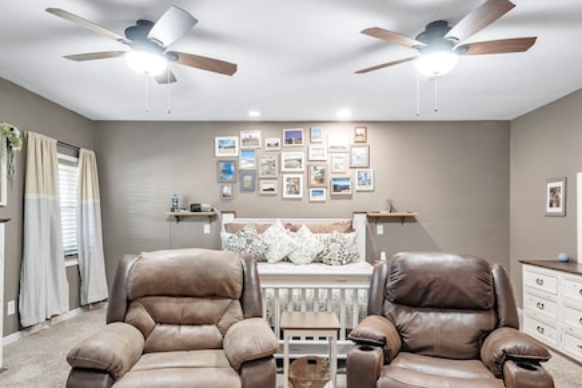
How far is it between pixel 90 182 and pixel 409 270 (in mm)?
4309

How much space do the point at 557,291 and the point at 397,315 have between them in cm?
212

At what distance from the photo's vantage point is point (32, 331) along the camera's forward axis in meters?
3.87

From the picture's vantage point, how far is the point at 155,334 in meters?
2.26

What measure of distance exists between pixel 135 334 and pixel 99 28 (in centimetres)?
180

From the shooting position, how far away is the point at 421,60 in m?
2.66

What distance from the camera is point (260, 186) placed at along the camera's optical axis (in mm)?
5261

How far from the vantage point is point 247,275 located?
2469mm

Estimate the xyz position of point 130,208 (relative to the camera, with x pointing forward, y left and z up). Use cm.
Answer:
(526, 229, -22)

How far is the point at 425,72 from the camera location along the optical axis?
273cm

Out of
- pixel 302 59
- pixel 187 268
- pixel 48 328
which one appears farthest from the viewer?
pixel 48 328

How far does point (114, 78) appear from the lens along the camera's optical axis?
3668 millimetres

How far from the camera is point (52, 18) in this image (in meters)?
2.55

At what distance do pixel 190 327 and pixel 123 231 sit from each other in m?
3.44

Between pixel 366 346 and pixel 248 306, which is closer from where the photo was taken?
pixel 366 346

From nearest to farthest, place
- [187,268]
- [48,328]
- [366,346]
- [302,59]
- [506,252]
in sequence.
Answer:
[366,346], [187,268], [302,59], [48,328], [506,252]

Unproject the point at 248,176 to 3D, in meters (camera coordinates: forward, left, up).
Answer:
(5.25, 0.59, 0.24)

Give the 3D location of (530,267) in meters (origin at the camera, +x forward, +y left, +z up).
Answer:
(3.85, -2.52, -0.78)

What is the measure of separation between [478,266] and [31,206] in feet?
13.8

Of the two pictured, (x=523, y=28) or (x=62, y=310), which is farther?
(x=62, y=310)

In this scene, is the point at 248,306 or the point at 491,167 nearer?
the point at 248,306

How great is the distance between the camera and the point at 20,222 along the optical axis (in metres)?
3.85

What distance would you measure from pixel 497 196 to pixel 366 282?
3242mm
